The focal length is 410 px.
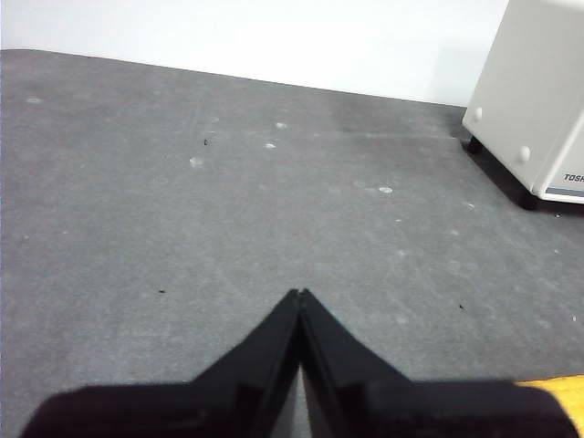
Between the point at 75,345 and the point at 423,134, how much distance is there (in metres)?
0.53

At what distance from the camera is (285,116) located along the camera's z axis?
1.935 ft

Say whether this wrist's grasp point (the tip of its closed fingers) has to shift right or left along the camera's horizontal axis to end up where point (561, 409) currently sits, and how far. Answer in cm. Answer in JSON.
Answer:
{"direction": "right", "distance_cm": 3.3}

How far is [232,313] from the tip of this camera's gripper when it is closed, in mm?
161

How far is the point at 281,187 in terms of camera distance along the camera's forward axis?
421 millimetres

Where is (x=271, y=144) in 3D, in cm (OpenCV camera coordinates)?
(-3.3, -9.1, 50.3)

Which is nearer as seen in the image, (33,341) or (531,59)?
(33,341)

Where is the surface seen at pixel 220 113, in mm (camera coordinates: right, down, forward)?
(-105, -143, 558)

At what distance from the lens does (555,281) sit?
1.183 feet

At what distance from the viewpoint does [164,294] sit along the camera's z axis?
0.28m

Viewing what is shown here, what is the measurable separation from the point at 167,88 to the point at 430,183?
392 mm

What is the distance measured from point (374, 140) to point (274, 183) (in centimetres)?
20.5

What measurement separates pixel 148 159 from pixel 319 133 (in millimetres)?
232

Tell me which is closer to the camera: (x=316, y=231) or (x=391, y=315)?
(x=391, y=315)

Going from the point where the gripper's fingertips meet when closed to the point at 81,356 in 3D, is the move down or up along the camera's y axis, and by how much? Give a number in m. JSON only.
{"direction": "down", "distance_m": 0.047}

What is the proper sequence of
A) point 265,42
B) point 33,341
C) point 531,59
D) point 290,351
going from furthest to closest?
point 265,42 → point 531,59 → point 33,341 → point 290,351

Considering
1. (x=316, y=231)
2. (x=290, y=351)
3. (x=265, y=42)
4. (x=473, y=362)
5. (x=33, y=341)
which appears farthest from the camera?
(x=265, y=42)

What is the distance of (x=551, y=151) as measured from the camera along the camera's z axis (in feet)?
1.36

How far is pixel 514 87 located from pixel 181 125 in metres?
0.40

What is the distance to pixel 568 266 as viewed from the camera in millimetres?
383

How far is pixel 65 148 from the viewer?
1.362ft

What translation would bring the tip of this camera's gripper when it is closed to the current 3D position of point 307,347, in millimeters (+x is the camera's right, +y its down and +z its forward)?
(1, 2, -20)

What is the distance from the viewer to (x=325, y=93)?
2.317 ft

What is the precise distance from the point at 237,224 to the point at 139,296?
0.356 ft

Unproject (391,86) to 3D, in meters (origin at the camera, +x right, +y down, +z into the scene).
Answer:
(0.166, -0.240, 0.747)

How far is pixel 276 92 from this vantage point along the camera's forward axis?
2.197ft
